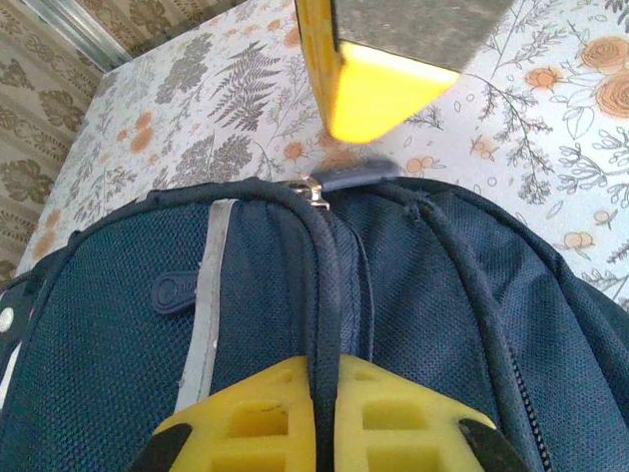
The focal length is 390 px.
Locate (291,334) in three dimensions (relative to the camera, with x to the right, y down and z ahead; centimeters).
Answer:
(-0.6, 2.5, 10.0)

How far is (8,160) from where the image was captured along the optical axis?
53.7 cm

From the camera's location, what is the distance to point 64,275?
149 millimetres

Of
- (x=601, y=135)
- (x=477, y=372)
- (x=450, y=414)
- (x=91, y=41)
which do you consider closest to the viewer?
(x=450, y=414)

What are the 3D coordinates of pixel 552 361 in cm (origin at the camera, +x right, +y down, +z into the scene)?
(6.3, 3.3, 10.1)

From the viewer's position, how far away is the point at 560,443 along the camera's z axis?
0.091 metres

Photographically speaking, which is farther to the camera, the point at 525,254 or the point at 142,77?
the point at 142,77

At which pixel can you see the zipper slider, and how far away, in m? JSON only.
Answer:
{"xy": [314, 187], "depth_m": 0.116}

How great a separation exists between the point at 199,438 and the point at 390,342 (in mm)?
53

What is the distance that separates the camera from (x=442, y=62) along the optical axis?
101 millimetres

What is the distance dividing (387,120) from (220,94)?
15.51 inches

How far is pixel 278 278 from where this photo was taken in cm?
10.7

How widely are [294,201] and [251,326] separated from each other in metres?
0.036

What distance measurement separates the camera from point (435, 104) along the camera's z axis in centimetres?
30.5

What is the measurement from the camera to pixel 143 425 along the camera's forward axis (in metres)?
0.104

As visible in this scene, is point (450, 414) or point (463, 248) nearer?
point (450, 414)

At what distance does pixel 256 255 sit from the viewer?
0.370 feet

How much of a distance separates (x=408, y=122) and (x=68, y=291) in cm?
26.0

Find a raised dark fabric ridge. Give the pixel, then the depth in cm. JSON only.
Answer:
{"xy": [325, 285], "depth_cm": 8.5}
